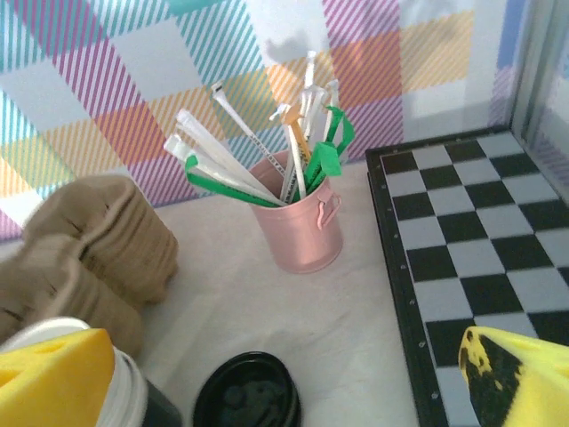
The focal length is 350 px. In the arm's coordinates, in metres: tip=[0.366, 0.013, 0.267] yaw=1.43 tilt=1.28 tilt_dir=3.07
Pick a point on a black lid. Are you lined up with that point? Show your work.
Black lid: pixel (250, 391)
Where the gripper would land, going straight down: below the image
Error right in the image ≈ -0.088 m
Error up in the image ≈ 0.072 m
Image right, in the arm's axes = (cos(yaw), sin(yaw)) = (cos(1.43), sin(1.43)) = (0.140, 0.990)
Image up, in the arm's axes = (-sin(yaw), cos(yaw)) = (-0.990, 0.140)
Move = error right · image right + error up · image up = -0.088 · (0.140, 0.990) + 0.072 · (-0.990, 0.140) = (-0.084, -0.077) m
Goal = tip + move = (0.366, 0.013) + (-0.084, -0.077) = (0.282, -0.064) m
Length of the move = √((-0.084)² + (-0.077)²) = 0.114 m
Lined up (within 0.02 m)? 0.114 ≥ 0.02, so no
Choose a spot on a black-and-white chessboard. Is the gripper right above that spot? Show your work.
Black-and-white chessboard: pixel (473, 221)
Where the gripper would land, going straight down: below the image
Error right in the image ≈ 0.150 m
Error up in the image ≈ 0.212 m
Image right, in the arm's axes = (cos(yaw), sin(yaw)) = (cos(1.43), sin(1.43)) = (0.140, 0.990)
Image up, in the arm's axes = (-sin(yaw), cos(yaw)) = (-0.990, 0.140)
Move = error right · image right + error up · image up = 0.150 · (0.140, 0.990) + 0.212 · (-0.990, 0.140) = (-0.189, 0.178) m
Goal = tip + move = (0.366, 0.013) + (-0.189, 0.178) = (0.177, 0.191) m
Length of the move = √((-0.189)² + 0.178²) = 0.260 m
Lined up (within 0.02 m)? 0.260 ≥ 0.02, so no
